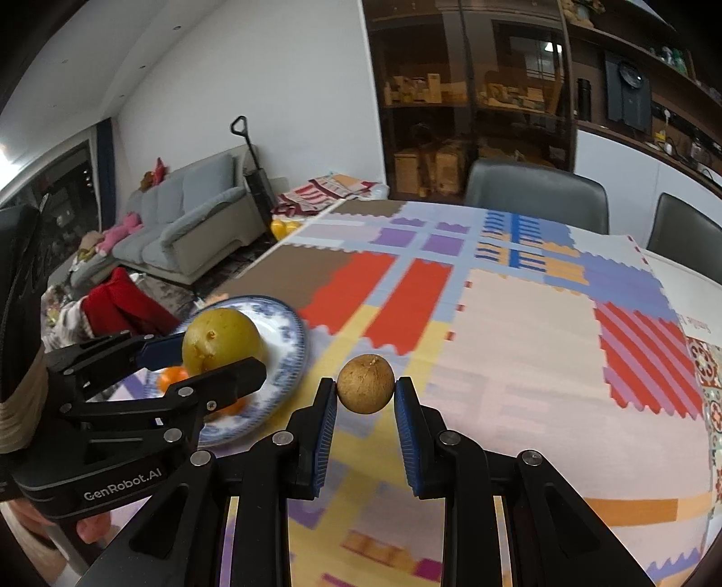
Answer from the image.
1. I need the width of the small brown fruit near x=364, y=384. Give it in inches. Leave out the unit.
1.0
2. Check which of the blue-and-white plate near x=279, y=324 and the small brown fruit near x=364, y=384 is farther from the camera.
blue-and-white plate
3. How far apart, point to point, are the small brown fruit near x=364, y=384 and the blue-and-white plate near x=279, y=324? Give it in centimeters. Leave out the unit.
22.9
